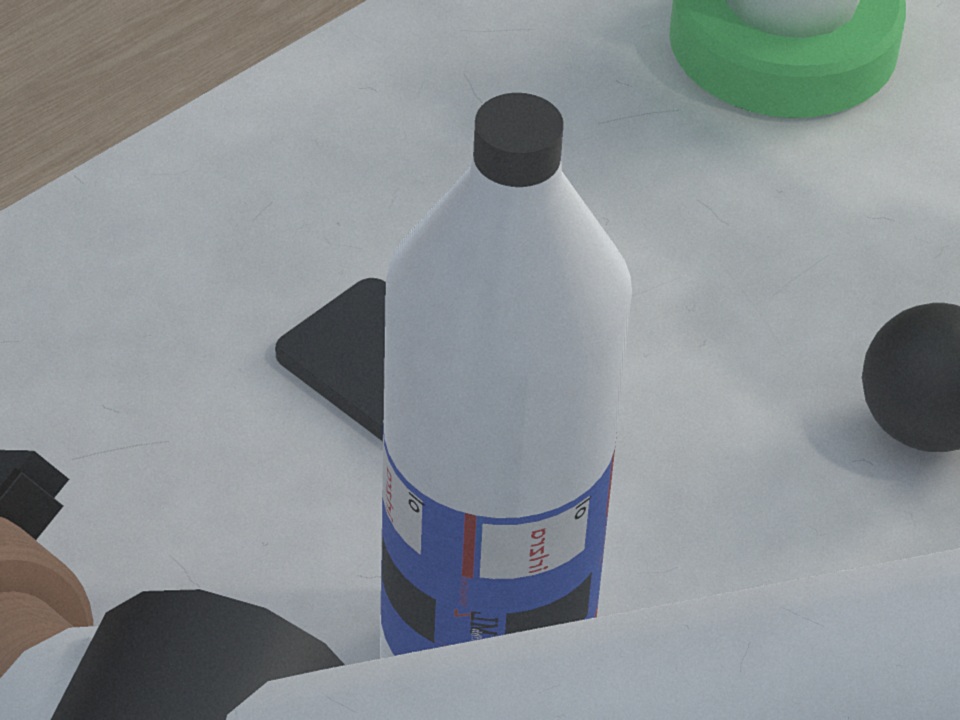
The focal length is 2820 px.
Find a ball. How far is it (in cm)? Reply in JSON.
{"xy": [917, 377], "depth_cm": 122.4}
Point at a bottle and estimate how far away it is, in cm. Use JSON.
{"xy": [500, 396], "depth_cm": 98.5}
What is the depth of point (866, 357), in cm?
125.2
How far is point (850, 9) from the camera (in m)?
1.409
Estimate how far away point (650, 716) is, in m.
0.798
